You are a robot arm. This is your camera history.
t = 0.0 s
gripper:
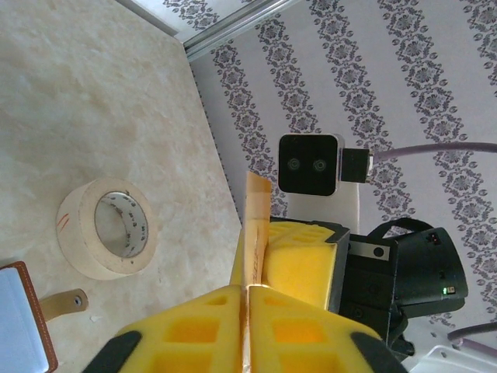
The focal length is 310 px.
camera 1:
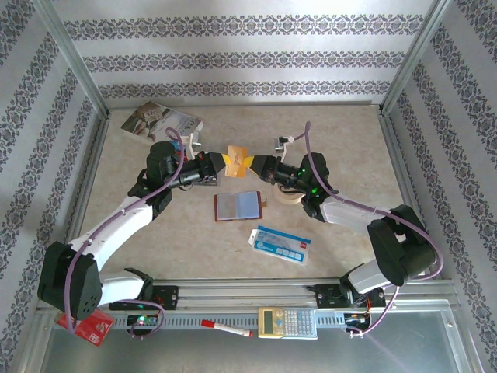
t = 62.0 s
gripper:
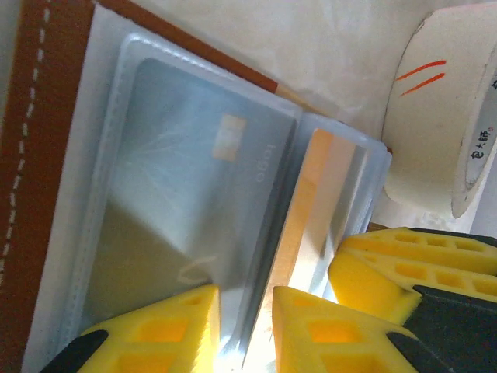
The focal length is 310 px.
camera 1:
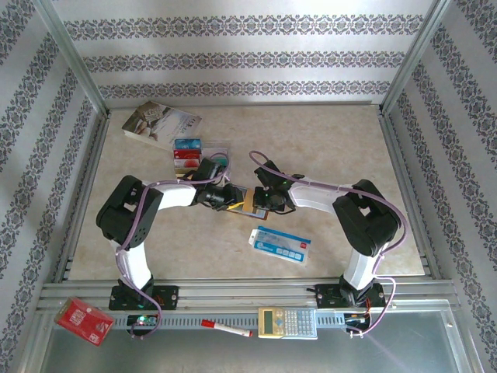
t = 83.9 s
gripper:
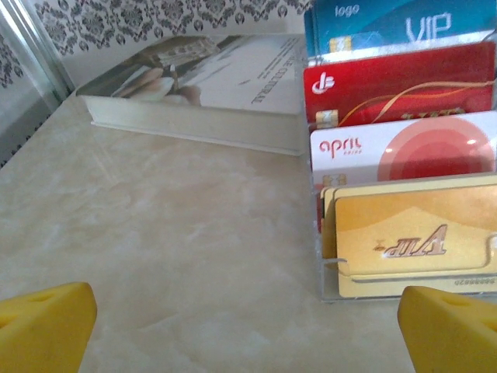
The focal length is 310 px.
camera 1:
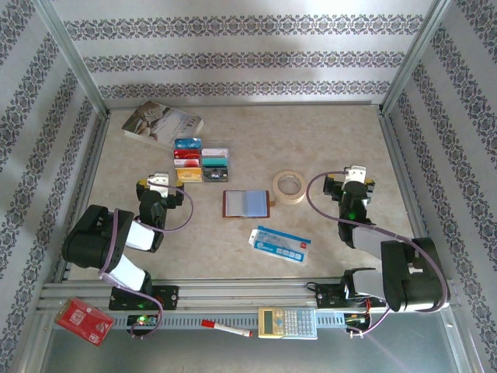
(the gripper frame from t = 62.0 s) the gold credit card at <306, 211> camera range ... 4.1 inches
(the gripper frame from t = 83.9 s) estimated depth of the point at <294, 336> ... 5.9 inches
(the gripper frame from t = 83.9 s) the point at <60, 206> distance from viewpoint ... 10.1 inches
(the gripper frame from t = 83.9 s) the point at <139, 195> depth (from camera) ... 9.8 inches
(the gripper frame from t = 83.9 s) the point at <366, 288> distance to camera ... 6.1 inches
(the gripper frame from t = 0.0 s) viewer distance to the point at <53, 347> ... 10.9 inches
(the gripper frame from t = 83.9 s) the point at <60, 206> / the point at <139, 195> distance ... 2.8 inches
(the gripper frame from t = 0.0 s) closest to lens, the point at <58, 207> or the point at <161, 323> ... the point at <161, 323>
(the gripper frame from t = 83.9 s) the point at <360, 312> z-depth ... 6.0 inches
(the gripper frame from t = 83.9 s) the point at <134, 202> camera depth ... 9.5 inches
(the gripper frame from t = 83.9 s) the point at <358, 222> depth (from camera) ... 5.7 inches
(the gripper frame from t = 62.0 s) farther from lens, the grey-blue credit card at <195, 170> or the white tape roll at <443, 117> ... the white tape roll
